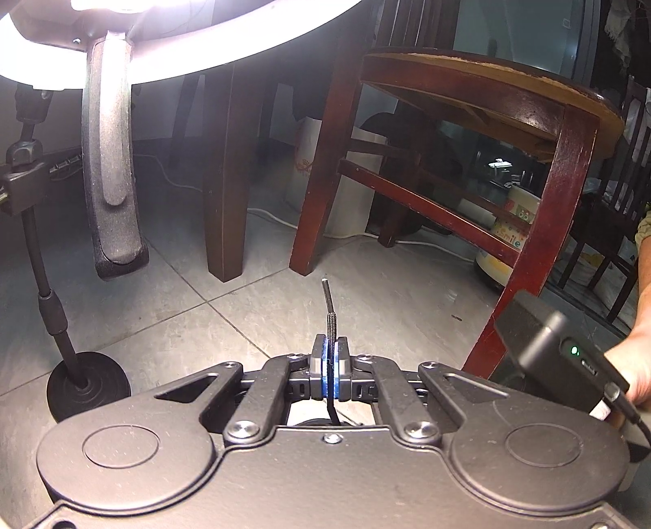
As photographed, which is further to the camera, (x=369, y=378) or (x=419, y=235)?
(x=419, y=235)

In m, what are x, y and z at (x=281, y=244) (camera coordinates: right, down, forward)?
(-0.113, -0.047, 0.657)

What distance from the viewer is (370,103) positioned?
3.176 feet

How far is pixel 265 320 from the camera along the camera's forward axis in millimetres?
448

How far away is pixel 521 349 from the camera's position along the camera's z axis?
0.403 ft

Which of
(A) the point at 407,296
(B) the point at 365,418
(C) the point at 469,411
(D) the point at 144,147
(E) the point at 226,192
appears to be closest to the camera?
(C) the point at 469,411

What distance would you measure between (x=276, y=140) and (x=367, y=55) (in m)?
0.963

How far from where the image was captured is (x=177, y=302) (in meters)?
0.418

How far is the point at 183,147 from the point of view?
0.985 m

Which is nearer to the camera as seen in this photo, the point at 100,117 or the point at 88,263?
the point at 100,117

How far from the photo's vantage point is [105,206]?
0.111 meters

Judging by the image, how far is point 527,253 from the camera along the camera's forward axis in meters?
0.302

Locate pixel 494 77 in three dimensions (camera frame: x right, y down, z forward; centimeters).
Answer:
(18.6, -21.6, 26.1)

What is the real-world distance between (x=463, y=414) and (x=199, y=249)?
1.901 ft

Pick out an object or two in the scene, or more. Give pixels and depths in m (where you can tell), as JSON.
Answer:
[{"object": "black shoelace", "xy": [331, 326]}, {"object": "ring light", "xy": [162, 41]}, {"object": "red-brown wooden chair", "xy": [529, 212]}, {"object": "dark table leg", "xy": [223, 183], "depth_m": 0.399}]

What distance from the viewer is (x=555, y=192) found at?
10.30 inches

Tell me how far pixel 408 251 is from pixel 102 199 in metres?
0.776

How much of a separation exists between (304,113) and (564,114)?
60.3cm
